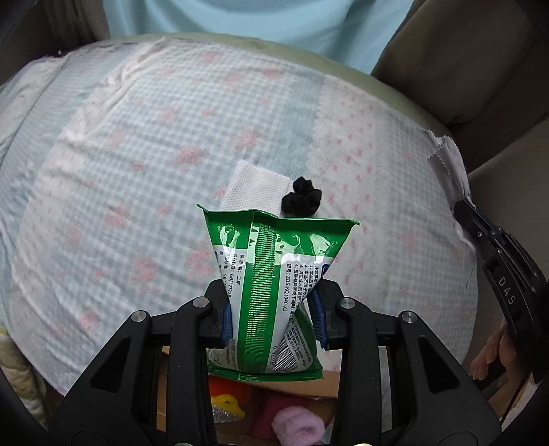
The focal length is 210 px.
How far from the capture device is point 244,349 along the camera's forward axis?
81mm

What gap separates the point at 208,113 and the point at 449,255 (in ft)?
1.910

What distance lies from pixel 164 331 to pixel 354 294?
0.983 ft

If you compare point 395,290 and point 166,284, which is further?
point 395,290

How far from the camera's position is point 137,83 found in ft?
1.134

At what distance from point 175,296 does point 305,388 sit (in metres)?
0.206

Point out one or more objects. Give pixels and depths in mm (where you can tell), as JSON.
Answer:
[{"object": "cardboard box", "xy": [326, 388], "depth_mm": 184}, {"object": "green wet-wipe pack", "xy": [275, 292], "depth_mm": 83}, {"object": "gingham bedsheet", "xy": [137, 172], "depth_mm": 294}, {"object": "pink pompom", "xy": [299, 429]}]

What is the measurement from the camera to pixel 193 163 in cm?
31.5

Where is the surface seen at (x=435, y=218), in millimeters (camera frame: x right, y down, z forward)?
(350, 15, 366)

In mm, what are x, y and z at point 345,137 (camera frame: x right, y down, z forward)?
(138, -144, 381)

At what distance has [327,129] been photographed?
378 millimetres

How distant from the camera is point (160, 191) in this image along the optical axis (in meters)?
0.293

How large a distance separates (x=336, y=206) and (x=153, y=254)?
0.291 metres

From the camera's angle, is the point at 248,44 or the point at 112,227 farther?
the point at 248,44

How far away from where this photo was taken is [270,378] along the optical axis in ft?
0.291

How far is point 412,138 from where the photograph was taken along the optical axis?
1.388ft

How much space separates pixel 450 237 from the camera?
359 mm

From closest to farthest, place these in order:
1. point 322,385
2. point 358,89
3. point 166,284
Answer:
point 322,385 → point 166,284 → point 358,89
